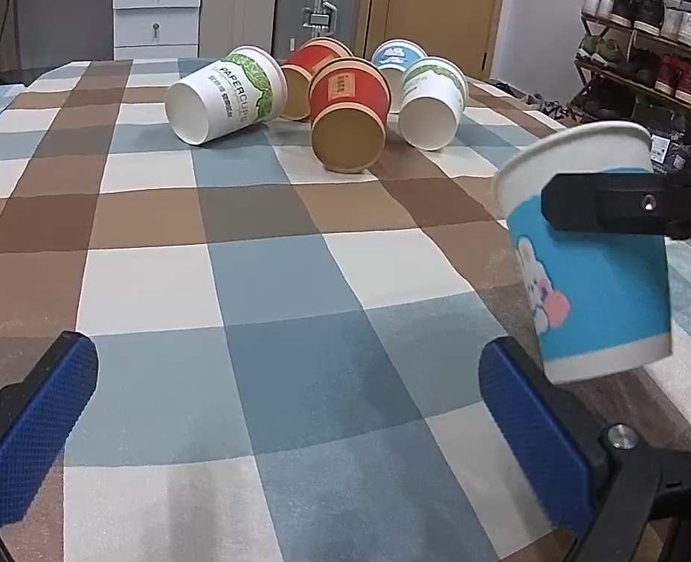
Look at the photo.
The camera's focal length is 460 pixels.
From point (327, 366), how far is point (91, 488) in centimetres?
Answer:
10.3cm
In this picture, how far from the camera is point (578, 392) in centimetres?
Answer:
19.0cm
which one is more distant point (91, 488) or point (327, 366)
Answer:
point (327, 366)
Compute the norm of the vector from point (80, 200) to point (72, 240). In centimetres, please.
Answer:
4.5cm
